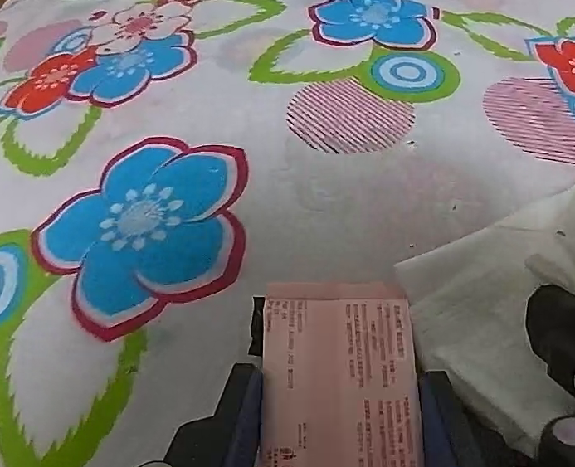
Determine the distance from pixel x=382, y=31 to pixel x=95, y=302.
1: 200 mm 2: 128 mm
1
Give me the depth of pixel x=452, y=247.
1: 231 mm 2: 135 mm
2
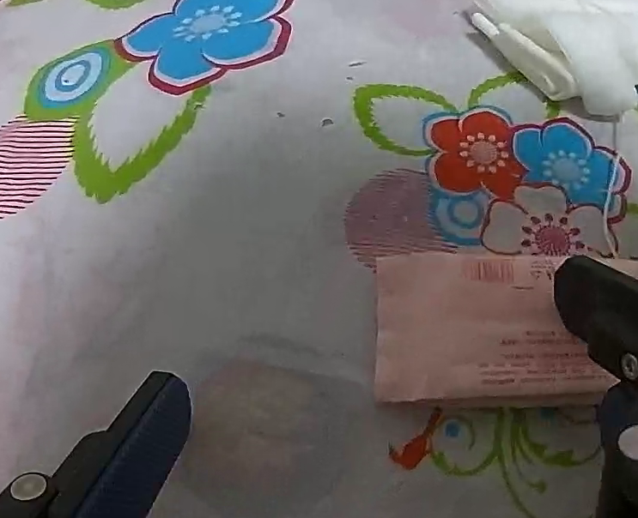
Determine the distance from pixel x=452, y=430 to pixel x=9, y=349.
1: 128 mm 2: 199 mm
1
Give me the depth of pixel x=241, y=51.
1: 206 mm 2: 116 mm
1
